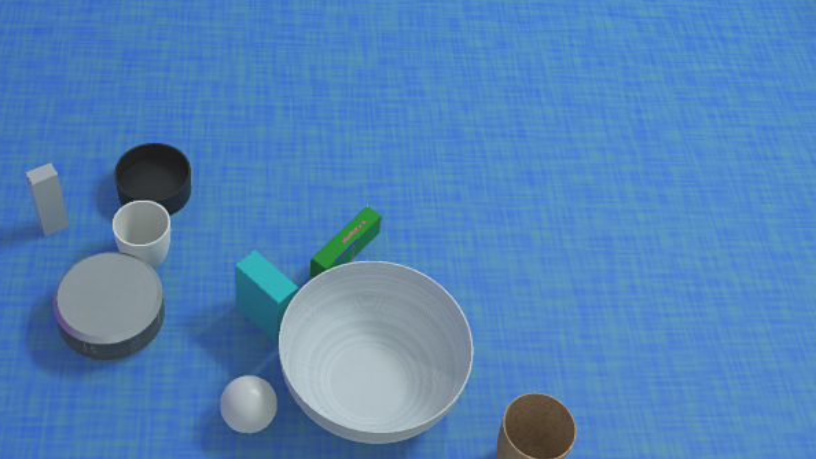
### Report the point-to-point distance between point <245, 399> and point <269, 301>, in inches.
3 inches

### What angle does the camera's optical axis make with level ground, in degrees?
54 degrees

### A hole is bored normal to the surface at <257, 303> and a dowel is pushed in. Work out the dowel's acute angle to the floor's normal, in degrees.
90 degrees

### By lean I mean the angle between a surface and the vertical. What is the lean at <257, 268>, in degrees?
90 degrees

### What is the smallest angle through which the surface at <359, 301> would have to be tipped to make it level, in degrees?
52 degrees

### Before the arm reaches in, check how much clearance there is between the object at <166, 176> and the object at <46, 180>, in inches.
2 inches

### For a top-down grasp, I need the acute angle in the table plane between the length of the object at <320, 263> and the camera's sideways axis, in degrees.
53 degrees

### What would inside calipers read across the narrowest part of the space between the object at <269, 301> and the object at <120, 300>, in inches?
2 inches

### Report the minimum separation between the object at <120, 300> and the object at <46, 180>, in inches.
2 inches

